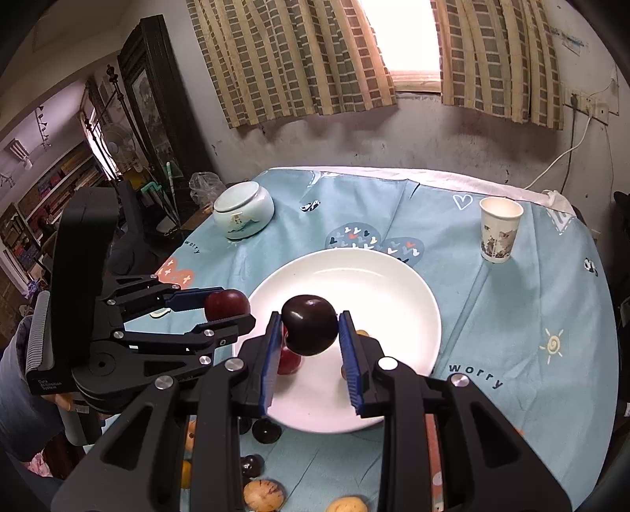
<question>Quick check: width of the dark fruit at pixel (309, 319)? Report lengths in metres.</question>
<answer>0.026 m</answer>
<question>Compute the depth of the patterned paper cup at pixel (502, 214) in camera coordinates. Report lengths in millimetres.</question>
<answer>248 mm</answer>
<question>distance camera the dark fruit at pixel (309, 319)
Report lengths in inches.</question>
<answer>4.5 in</answer>
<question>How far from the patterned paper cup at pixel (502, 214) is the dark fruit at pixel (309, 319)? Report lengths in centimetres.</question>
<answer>30.3 cm</answer>
